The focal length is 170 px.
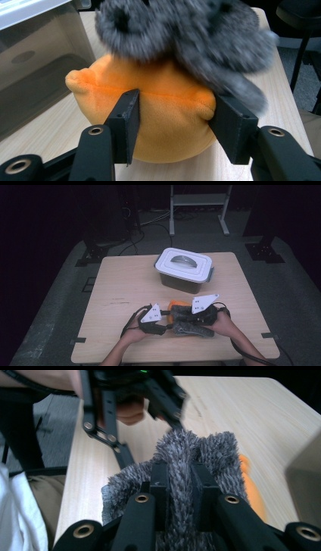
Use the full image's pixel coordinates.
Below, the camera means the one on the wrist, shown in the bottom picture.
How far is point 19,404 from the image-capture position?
0.327 meters

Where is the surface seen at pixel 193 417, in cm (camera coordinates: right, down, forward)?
(7.4, -9.8, 36.9)

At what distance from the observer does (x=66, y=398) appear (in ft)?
4.748

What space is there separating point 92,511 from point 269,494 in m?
0.266

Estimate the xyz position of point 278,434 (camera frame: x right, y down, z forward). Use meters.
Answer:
(0.261, -0.058, 0.362)

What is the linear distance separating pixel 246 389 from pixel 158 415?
420 mm

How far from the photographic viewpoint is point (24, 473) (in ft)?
1.066

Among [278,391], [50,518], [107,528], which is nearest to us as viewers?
[107,528]

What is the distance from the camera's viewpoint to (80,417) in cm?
32.9

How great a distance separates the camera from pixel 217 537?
2.60 inches

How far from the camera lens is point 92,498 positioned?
0.227m

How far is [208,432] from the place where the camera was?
1.115 feet

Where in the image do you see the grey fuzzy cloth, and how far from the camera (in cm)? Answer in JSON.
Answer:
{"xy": [197, 456], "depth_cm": 9.5}

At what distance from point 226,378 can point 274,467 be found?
0.354m

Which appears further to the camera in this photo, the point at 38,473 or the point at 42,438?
the point at 42,438

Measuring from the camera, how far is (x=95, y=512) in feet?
0.708

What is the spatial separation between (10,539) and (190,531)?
0.957 ft

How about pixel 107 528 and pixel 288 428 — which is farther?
pixel 288 428
